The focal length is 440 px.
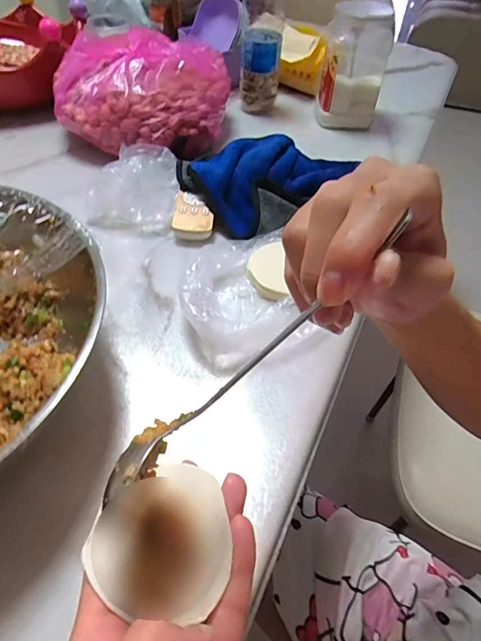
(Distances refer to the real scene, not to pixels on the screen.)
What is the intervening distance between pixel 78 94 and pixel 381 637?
2.356ft

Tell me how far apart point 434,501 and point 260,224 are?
47.7 cm

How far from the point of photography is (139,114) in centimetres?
55.4

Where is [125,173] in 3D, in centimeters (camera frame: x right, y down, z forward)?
(-12.5, -16.1, 48.0)

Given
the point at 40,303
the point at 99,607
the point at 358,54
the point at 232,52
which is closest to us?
the point at 99,607

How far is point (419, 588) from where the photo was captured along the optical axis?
18.43 inches

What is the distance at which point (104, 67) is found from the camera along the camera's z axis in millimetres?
584

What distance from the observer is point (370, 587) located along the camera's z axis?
0.478m

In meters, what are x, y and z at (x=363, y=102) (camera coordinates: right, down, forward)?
(0.189, -0.335, 0.677)

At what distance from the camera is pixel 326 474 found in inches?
50.87

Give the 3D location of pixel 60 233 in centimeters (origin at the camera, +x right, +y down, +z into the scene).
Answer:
(-15.4, -7.4, 37.7)

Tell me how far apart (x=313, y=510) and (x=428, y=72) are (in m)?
0.897

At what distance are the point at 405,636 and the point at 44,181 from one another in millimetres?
672

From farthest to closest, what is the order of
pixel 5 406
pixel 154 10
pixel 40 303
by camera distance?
pixel 154 10, pixel 40 303, pixel 5 406

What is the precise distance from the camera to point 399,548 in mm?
515

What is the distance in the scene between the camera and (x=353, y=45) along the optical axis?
629 mm

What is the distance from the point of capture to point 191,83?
0.587 metres

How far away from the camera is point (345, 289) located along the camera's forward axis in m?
0.165

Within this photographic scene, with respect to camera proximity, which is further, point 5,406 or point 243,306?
point 243,306

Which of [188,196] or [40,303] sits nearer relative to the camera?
[40,303]

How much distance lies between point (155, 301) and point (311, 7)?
3.614 feet

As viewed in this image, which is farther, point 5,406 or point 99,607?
point 5,406

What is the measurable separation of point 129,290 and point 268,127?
44.8 centimetres
